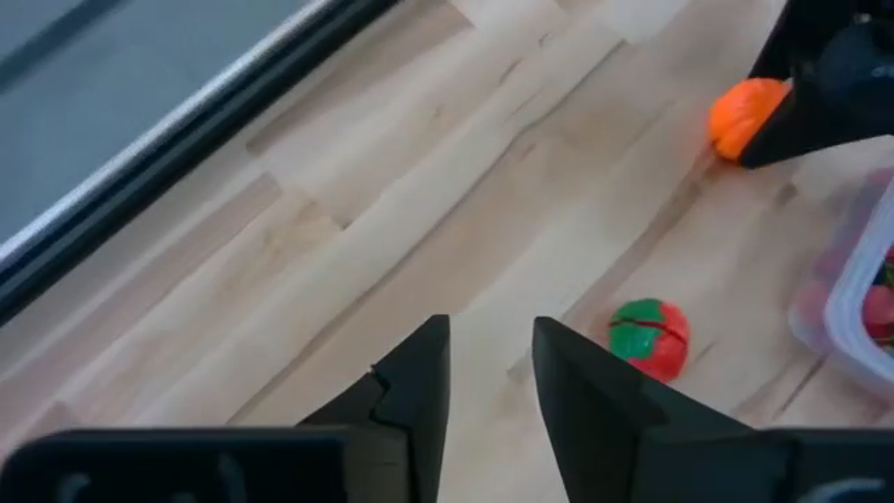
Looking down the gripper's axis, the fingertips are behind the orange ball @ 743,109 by 18.8 centimeters.
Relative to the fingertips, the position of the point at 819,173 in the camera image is higher.
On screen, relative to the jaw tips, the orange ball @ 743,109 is higher.
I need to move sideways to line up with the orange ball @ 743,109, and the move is 16.6 centimeters right.
